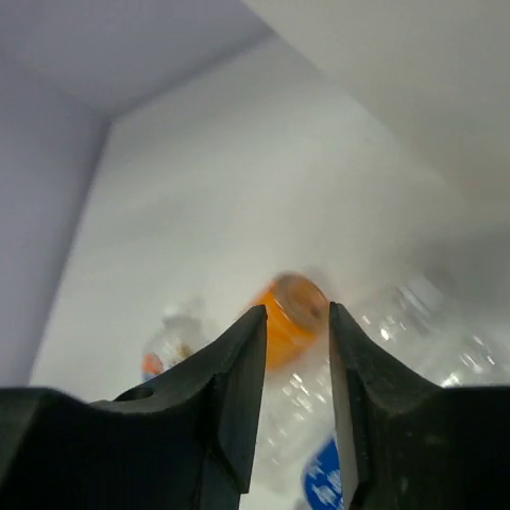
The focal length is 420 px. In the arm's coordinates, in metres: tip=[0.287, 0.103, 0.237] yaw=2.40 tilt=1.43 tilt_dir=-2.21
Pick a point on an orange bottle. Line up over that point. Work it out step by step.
Orange bottle: at (289, 319)
Spot straight below the gripper: (480, 403)
Offset right in the picture ≈ -0.116 m
Offset up in the picture ≈ 0.069 m
Picture right, in the arm's axes = (cos(yaw), sin(yaw)) = (cos(2.40), sin(2.40)) = (-0.737, 0.675)
Picture up, in the arm's axes = (-sin(yaw), cos(yaw)) = (-0.675, -0.737)
Move = offset right × picture right + offset up × picture up = -0.116 × (-0.737, 0.675) + 0.069 × (-0.675, -0.737) = (0.039, -0.129) m
Goal = tip + move = (0.287, 0.103) + (0.039, -0.129) = (0.326, -0.026) m
Distance to move = √(0.039² + (-0.129)²) = 0.135 m
Lined up before moving (within 0.02 m)? 0.135 ≥ 0.02, so no
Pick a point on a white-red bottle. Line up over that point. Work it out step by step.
White-red bottle: at (167, 345)
Spot straight below the gripper: (480, 403)
Offset right in the picture ≈ -0.282 m
Offset up in the picture ≈ 0.080 m
Picture right, in the arm's axes = (cos(yaw), sin(yaw)) = (cos(2.40), sin(2.40)) = (-0.737, 0.675)
Picture up, in the arm's axes = (-sin(yaw), cos(yaw)) = (-0.675, -0.737)
Move = offset right × picture right + offset up × picture up = -0.282 × (-0.737, 0.675) + 0.080 × (-0.675, -0.737) = (0.154, -0.249) m
Goal = tip + move = (0.287, 0.103) + (0.154, -0.249) = (0.441, -0.146) m
Distance to move = √(0.154² + (-0.249)²) = 0.293 m
Lined up before moving (within 0.02 m)? 0.293 ≥ 0.02, so no
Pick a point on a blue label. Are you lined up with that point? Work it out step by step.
Blue label: at (321, 478)
Spot straight below the gripper: (480, 403)
Offset right in the picture ≈ -0.098 m
Offset up in the picture ≈ -0.045 m
Picture right, in the arm's axes = (cos(yaw), sin(yaw)) = (cos(2.40), sin(2.40)) = (-0.737, 0.675)
Picture up, in the arm's axes = (-sin(yaw), cos(yaw)) = (-0.675, -0.737)
Move = offset right × picture right + offset up × picture up = -0.098 × (-0.737, 0.675) + (-0.045) × (-0.675, -0.737) = (0.103, -0.033) m
Goal = tip + move = (0.287, 0.103) + (0.103, -0.033) = (0.390, 0.070) m
Distance to move = √(0.103² + (-0.033)²) = 0.108 m
Lined up (within 0.02 m)? 0.108 ≥ 0.02, so no
